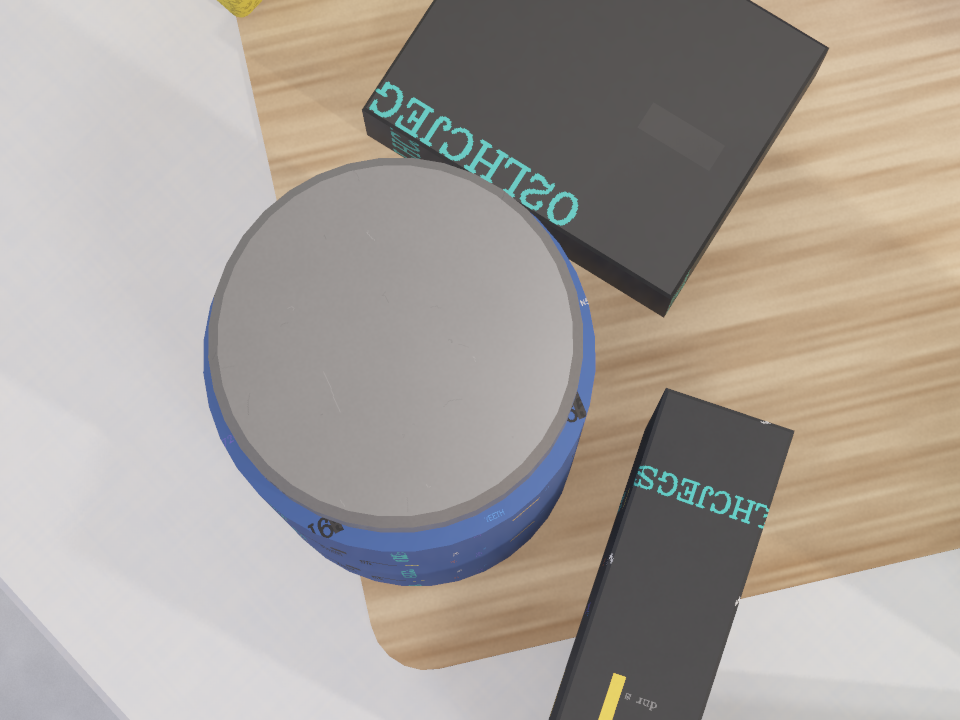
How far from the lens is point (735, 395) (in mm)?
592

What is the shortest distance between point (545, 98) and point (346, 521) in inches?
6.39

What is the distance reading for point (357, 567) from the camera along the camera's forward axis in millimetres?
543

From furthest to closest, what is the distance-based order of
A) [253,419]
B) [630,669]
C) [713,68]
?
1. [713,68]
2. [630,669]
3. [253,419]

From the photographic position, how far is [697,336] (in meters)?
0.595

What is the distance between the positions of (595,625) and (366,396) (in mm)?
88

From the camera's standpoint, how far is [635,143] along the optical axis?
0.575m

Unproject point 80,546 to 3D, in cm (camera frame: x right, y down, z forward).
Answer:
(-9.8, 4.6, 58.9)

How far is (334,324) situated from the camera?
45.4 centimetres

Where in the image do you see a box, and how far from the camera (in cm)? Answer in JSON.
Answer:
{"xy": [602, 118], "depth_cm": 57.6}

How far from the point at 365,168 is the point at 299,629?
0.540 feet

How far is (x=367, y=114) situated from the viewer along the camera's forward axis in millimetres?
579

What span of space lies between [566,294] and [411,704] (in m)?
0.163

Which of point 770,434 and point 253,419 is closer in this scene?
point 253,419

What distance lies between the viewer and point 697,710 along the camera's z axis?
0.506 metres

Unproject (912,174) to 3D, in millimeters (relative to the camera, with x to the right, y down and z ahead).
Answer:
(108, -46, 601)

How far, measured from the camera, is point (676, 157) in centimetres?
57.4

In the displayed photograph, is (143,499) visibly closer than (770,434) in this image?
No
